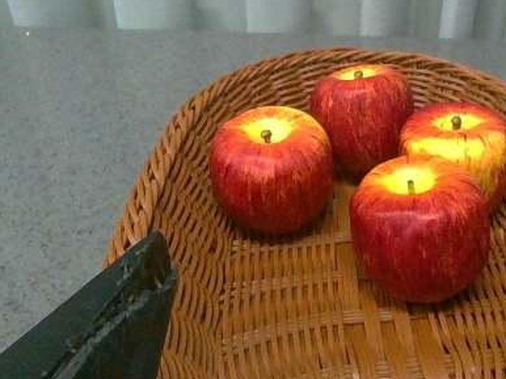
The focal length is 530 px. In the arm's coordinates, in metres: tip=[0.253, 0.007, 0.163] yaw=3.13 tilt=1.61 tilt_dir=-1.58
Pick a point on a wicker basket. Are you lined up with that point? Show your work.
Wicker basket: pixel (285, 344)
Going straight down, the gripper lands: below the picture
Error right in the picture: about -0.029 m
Error up in the picture: about 0.093 m
Picture right, in the arm's axes = (cos(yaw), sin(yaw)) = (cos(3.13), sin(3.13)) = (-1.000, 0.012)
Picture up, in the arm's axes = (-sin(yaw), cos(yaw)) = (-0.012, -1.000)
Move = error right * picture right + error up * picture up = -0.029 * (-1.000, 0.012) + 0.093 * (-0.012, -1.000) = (0.028, -0.093) m
New position = tip + move = (0.253, 0.007) + (0.028, -0.093) = (0.281, -0.086) m
Length of the move = sqrt(0.028^2 + (-0.093)^2) = 0.097 m
Lined up (within 0.02 m)? 0.097 >= 0.02, so no
